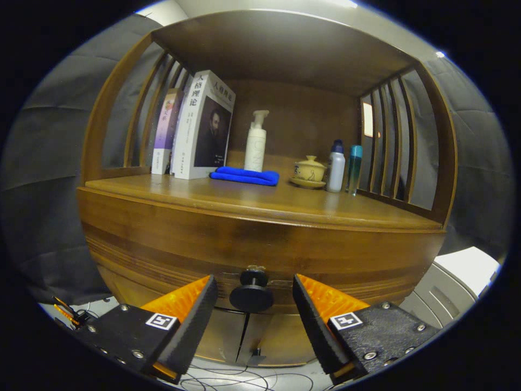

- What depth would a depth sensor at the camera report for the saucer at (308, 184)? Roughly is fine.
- 0.38m.
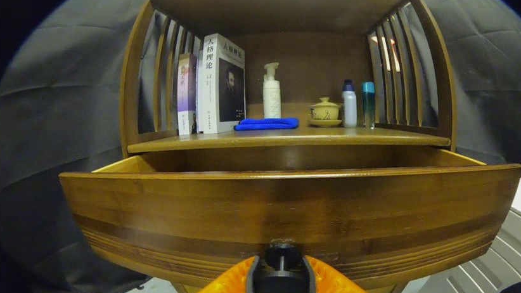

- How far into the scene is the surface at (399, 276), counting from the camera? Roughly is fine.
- It's about 0.13m away.
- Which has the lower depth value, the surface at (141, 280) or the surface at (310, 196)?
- The surface at (310, 196), I think.
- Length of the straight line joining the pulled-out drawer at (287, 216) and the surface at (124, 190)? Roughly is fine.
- About 0.15m apart.
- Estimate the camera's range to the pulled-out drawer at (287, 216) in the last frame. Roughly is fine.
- The depth is 0.14m.
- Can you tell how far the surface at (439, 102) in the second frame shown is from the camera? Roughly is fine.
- Roughly 0.24m from the viewpoint.
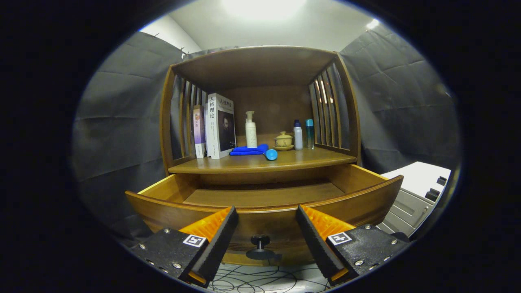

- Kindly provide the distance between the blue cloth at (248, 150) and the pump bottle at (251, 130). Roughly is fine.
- About 0.10m, straight-line.
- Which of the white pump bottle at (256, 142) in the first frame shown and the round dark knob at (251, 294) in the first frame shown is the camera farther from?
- The white pump bottle, it's more distant.
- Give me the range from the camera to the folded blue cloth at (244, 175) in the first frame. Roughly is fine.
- I'd say 0.36m.
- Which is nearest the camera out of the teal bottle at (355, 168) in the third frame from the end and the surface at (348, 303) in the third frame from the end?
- The surface at (348, 303) in the third frame from the end.
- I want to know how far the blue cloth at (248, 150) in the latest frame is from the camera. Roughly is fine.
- Estimated at 0.50m.
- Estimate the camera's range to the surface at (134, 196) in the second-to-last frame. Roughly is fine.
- Depth: 0.16m.
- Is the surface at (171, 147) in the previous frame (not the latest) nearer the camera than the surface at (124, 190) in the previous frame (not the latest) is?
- no
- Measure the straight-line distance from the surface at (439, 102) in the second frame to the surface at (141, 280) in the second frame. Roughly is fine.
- Roughly 1.38m.
